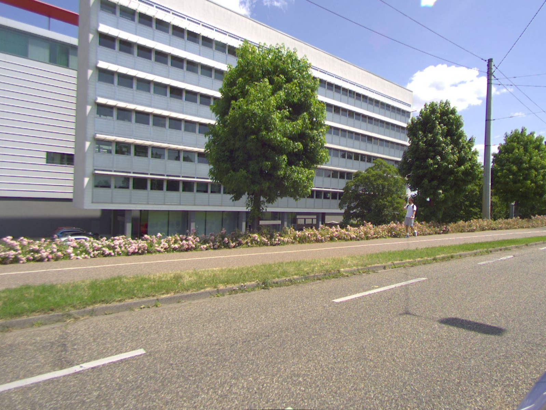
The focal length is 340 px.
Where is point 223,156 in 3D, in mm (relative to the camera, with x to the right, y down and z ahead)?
(-1755, -1619, 11968)

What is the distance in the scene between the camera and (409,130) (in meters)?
20.7

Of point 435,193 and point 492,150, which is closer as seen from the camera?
point 435,193

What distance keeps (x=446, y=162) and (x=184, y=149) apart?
1158 inches

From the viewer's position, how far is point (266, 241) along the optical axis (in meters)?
12.2

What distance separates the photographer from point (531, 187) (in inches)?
999

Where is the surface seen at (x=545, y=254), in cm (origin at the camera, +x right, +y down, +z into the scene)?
(890, 156, 1077)

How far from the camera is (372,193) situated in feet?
131

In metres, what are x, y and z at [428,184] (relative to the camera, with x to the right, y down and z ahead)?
(8.67, -1.09, 18.53)

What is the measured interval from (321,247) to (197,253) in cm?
407

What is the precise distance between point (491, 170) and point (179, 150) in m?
31.5

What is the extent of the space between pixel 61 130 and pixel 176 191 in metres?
20.9

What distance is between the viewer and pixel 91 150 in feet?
111

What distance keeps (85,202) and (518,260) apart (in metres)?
35.1

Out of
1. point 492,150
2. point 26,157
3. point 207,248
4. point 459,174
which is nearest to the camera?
point 207,248

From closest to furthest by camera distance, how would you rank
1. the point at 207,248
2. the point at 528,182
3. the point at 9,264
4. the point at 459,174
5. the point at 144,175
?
1. the point at 9,264
2. the point at 207,248
3. the point at 459,174
4. the point at 528,182
5. the point at 144,175

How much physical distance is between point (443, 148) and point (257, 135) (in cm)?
1240

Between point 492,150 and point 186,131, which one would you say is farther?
point 186,131

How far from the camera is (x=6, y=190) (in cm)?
4350

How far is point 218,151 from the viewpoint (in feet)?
39.4

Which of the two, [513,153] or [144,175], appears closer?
[513,153]

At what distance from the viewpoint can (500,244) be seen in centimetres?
1235

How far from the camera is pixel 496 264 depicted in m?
8.76
